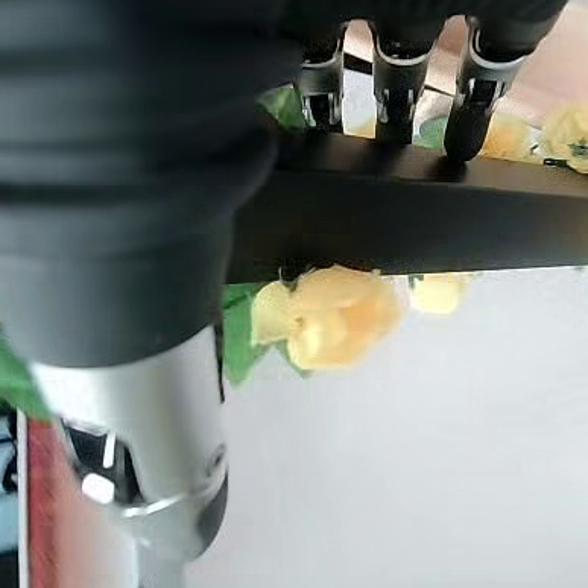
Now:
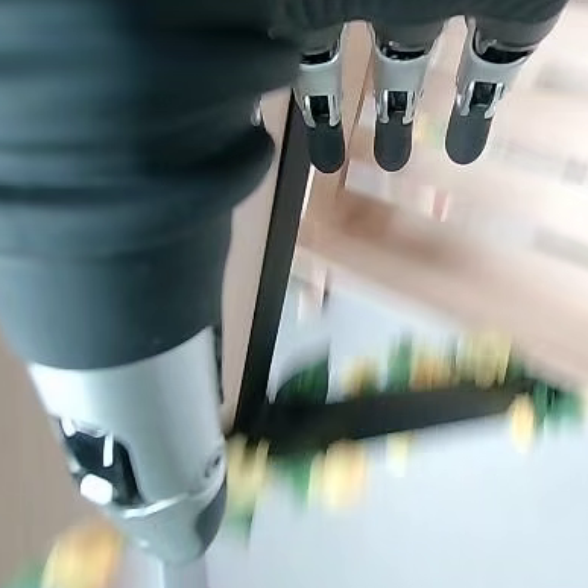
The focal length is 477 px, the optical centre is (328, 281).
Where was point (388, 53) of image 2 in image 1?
on the gripper
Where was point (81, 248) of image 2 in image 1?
on the gripper
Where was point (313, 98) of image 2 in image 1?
on the gripper
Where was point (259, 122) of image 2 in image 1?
on the gripper
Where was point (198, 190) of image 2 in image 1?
on the gripper
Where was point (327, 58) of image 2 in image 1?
on the gripper
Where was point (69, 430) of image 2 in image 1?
on the gripper
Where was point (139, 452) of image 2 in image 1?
on the gripper
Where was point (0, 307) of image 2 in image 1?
on the gripper
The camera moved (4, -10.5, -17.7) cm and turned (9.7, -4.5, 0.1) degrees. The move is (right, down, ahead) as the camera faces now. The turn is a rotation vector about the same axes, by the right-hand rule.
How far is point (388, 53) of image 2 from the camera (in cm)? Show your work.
Match in image 1: it moves with the camera, so can't triangulate
Depth by eye ≈ 14.9 cm
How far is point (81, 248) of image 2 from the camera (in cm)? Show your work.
Match in image 1: it moves with the camera, so can't triangulate
Depth by eye ≈ 6.0 cm
